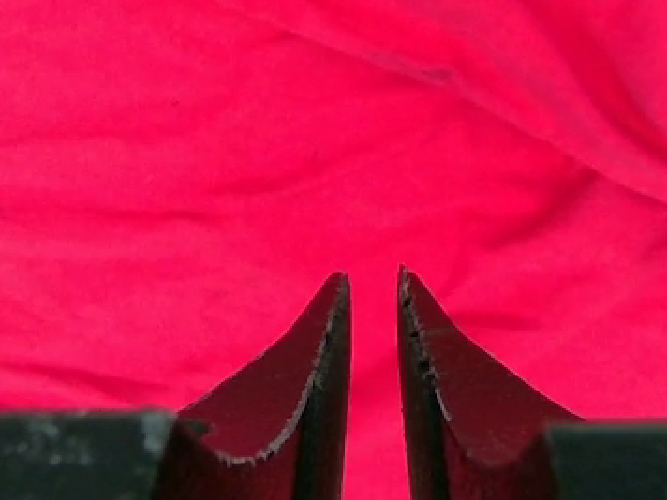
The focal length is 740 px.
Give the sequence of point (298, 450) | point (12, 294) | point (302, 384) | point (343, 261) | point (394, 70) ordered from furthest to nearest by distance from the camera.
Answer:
point (12, 294) > point (343, 261) > point (394, 70) > point (302, 384) > point (298, 450)

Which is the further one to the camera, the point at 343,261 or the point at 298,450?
the point at 343,261

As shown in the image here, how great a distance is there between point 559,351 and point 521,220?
52mm

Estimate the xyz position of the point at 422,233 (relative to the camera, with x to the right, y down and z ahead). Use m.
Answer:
(0.031, -0.006, 0.258)

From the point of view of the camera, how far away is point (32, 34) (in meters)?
0.265

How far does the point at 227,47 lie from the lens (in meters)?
0.251

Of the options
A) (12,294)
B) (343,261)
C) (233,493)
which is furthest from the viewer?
(12,294)

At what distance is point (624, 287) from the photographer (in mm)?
237

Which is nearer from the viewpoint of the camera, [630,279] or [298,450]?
[298,450]

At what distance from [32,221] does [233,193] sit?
0.271 ft

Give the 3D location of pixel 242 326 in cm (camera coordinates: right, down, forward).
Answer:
(-3.4, 2.9, 28.7)

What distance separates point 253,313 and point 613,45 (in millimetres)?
160

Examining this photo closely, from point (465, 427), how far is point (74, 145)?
0.236 metres

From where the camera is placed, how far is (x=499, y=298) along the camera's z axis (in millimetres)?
255

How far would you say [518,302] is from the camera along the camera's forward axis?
0.252 meters

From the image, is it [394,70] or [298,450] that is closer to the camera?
[298,450]

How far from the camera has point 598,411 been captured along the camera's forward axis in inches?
10.65

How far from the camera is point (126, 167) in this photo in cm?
27.4

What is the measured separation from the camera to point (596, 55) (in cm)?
20.1

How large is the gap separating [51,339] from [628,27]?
0.243m

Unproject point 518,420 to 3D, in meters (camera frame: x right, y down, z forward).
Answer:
(0.019, 0.018, 0.078)

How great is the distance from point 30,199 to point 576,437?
28.4cm

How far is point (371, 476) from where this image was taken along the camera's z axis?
11.77 inches
